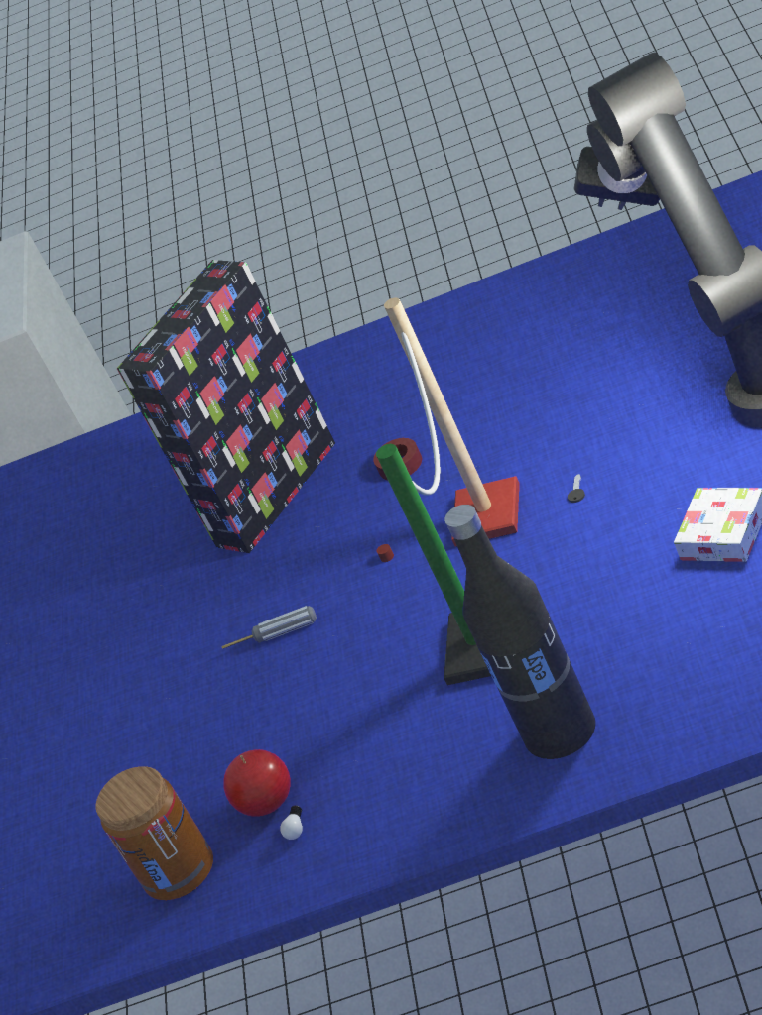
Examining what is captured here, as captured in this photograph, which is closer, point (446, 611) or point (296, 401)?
point (446, 611)

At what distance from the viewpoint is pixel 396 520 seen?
262.7 cm

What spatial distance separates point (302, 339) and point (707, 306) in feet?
6.516

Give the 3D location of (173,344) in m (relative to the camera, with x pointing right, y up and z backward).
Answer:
(-0.233, 0.183, -2.538)

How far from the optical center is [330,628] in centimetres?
252.5

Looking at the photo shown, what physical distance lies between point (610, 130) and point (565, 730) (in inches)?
25.64

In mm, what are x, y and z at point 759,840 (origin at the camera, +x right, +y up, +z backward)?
(506, -445, -3023)

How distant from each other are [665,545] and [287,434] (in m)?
0.521

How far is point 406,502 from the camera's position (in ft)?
7.450

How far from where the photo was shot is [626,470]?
2543 mm

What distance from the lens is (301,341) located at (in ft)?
14.245

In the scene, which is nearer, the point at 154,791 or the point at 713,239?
the point at 154,791

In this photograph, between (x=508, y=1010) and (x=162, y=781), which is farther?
(x=508, y=1010)

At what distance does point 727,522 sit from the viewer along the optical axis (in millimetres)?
2374

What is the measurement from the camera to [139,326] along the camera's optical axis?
4603mm

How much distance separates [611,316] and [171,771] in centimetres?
79.9

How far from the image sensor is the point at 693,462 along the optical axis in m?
2.511
